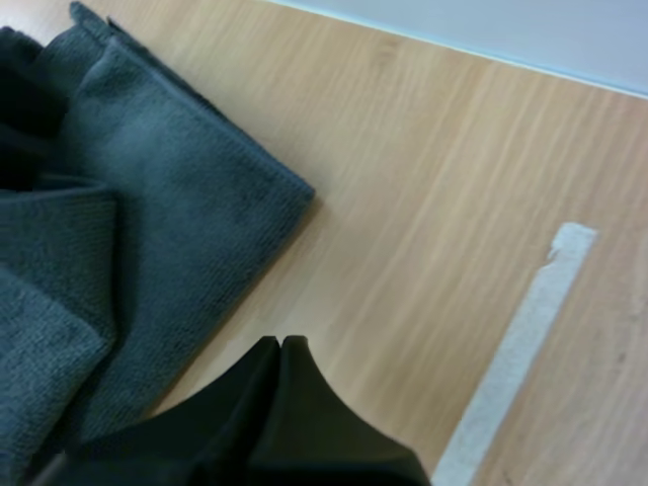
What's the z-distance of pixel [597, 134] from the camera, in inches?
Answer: Depth: 6 inches.
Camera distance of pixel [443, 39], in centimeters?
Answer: Approximately 18 centimeters.
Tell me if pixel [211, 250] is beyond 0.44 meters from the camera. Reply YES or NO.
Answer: NO
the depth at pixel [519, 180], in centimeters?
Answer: 16 centimeters.
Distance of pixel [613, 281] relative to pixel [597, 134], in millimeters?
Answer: Approximately 59 millimeters.
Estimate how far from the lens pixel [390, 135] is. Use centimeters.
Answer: Depth: 18 centimeters.
